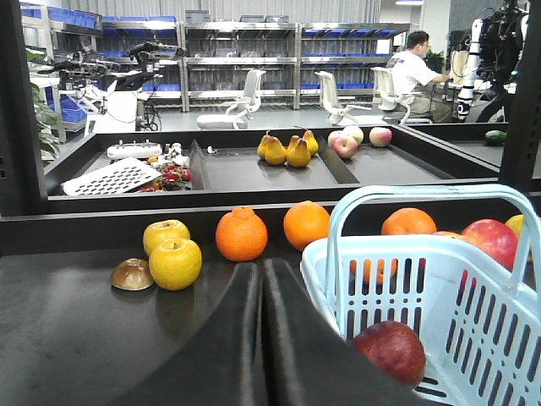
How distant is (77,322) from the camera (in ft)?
1.863

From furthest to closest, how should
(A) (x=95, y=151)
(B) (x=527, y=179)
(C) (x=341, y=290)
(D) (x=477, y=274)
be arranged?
(A) (x=95, y=151) > (B) (x=527, y=179) > (D) (x=477, y=274) > (C) (x=341, y=290)

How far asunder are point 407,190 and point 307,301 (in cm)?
27.6

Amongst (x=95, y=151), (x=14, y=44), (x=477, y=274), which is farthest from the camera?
(x=95, y=151)

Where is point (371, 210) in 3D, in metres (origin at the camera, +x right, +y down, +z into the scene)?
(0.219, 0.046, 0.834)

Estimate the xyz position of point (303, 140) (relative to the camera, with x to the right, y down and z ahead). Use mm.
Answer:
(131, -144, 1294)

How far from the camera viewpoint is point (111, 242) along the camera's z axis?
77.9 centimetres

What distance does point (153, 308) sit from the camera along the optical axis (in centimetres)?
60.1

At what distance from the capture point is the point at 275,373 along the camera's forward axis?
2.82 inches

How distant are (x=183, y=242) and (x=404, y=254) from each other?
1.122 feet

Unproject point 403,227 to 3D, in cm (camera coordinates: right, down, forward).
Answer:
(24.5, 7.0, 72.2)

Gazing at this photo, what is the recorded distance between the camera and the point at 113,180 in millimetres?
1079

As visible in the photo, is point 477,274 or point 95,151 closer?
point 477,274

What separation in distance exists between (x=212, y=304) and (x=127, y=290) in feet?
0.462

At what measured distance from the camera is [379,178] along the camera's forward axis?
3.947ft

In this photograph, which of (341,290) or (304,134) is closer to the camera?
(341,290)

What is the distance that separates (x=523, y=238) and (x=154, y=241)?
524 millimetres

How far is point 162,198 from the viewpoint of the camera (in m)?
0.874

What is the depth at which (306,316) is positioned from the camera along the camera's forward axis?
0.278 ft

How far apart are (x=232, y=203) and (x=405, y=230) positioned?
0.359m

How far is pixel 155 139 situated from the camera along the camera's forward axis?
1.498 metres

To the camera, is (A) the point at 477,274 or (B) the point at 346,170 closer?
(A) the point at 477,274

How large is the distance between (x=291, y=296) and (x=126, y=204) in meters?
0.824
